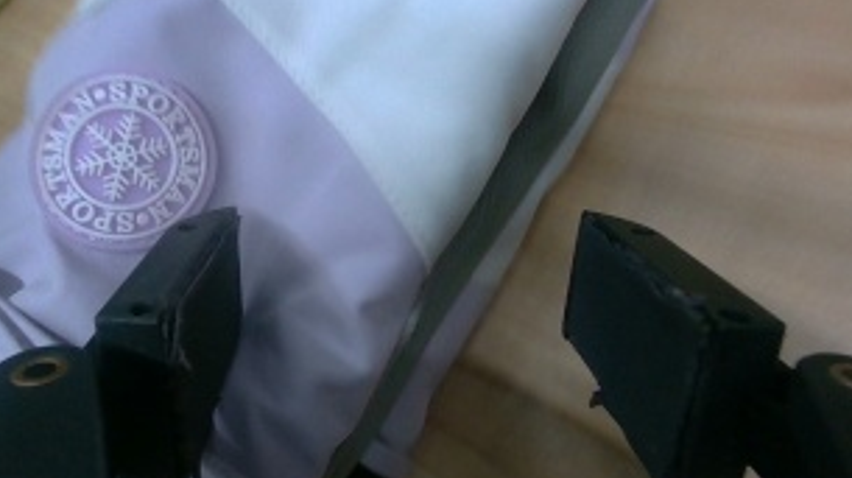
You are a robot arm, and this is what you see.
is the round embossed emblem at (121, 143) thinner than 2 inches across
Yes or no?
Yes
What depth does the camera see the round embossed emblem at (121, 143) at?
The camera is 4 inches from the round embossed emblem at (121, 143).
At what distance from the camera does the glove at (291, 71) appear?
It's roughly 4 inches from the lens.
